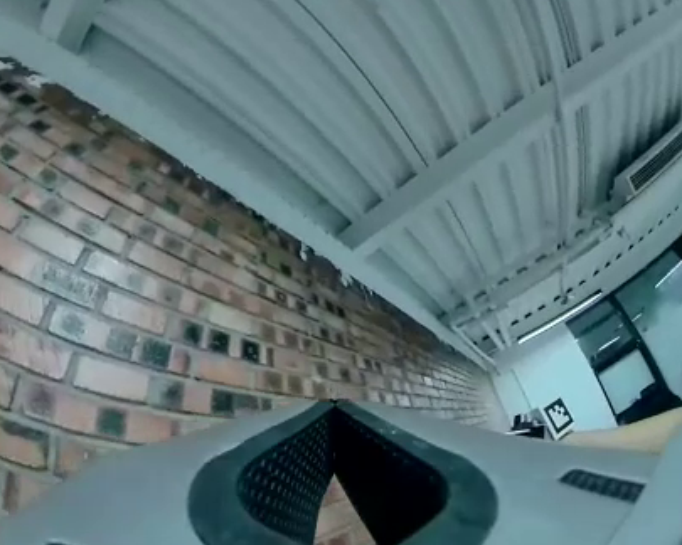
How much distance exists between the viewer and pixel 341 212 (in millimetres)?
1472

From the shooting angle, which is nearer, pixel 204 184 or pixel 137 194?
pixel 137 194

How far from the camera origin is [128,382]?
29.3 centimetres

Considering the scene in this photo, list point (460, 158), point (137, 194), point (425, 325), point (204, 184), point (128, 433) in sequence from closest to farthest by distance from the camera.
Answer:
point (128, 433), point (137, 194), point (204, 184), point (460, 158), point (425, 325)

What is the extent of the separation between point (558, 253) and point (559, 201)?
1.734 ft

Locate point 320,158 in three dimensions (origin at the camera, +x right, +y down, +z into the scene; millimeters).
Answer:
(-97, -566, 1203)

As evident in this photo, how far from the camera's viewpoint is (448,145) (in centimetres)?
126.1

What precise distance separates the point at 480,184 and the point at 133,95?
5.844 feet

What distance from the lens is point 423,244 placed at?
1.778m

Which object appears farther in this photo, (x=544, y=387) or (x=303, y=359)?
(x=544, y=387)

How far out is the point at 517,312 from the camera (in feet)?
10.165

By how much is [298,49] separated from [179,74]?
495mm

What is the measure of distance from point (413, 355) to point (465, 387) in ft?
3.127

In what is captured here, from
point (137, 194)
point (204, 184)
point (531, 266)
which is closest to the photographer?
point (137, 194)

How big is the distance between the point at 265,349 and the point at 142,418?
0.972ft

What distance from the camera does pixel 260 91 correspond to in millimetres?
908

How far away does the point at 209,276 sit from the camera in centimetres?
53.1

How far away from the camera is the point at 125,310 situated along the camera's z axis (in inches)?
13.52

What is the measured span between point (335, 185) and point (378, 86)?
536mm

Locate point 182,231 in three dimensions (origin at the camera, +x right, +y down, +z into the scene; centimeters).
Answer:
(-36.9, -9.8, 53.2)

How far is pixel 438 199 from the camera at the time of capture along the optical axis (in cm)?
127.6

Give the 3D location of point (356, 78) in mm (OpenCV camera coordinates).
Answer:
(72, -830, 937)

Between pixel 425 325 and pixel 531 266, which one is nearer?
pixel 425 325
